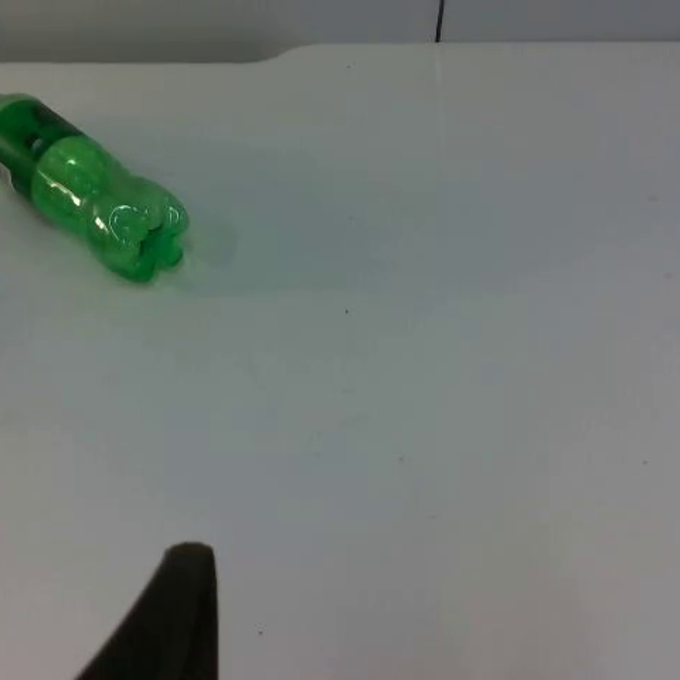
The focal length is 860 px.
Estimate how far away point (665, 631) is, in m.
0.40
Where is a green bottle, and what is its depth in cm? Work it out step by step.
Pixel: (131, 220)
Edge pixels: (36, 207), (91, 139)
Size in pixels = √((91 - 36)² + (207 - 139)²) = 87 px
Physical size ≈ 5.7 cm
Depth = focal length · physical size / size in pixels = 860 · 5.7 / 87 = 56.3 cm
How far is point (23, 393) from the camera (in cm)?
50.3
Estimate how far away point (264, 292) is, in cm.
54.6
